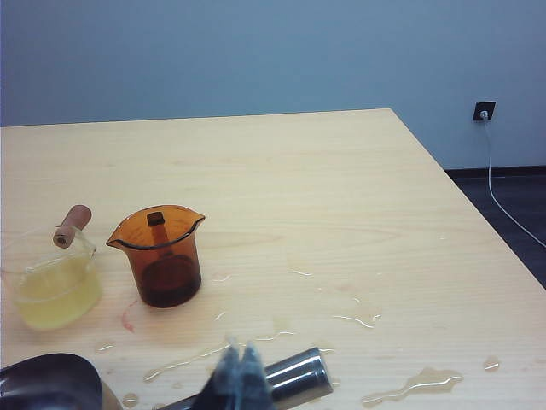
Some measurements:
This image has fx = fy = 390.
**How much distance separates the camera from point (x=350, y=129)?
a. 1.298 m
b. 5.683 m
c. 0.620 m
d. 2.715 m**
c

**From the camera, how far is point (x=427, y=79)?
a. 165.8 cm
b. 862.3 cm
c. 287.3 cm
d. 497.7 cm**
a

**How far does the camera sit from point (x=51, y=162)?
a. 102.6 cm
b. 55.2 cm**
b

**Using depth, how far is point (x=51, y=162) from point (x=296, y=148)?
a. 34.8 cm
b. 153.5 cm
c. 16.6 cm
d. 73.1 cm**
a

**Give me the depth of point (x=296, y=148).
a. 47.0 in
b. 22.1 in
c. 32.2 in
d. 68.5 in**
b

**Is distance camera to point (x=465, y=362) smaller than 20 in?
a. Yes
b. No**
a

